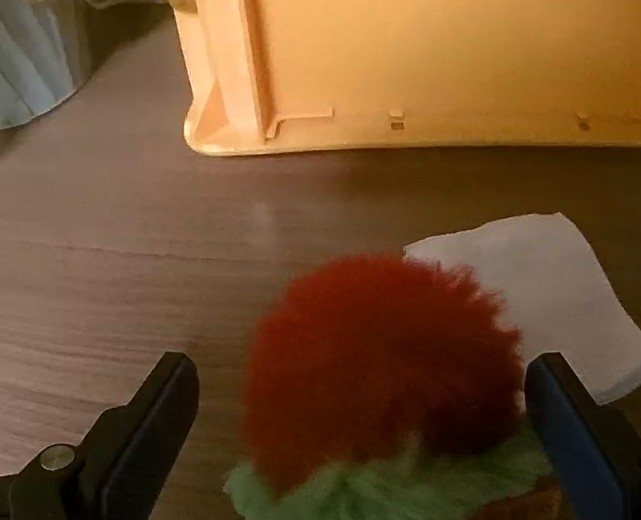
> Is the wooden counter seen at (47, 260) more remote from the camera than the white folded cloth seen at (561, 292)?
Yep
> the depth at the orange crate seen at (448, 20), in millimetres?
Roughly 175 millimetres
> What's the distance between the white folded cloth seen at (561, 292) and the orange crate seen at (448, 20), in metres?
Roughly 0.115 metres
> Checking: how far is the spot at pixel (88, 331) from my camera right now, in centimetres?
Roughly 17.9 centimetres
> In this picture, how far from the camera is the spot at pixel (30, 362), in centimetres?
Roughly 17.1 centimetres
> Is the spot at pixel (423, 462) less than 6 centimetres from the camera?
Nope
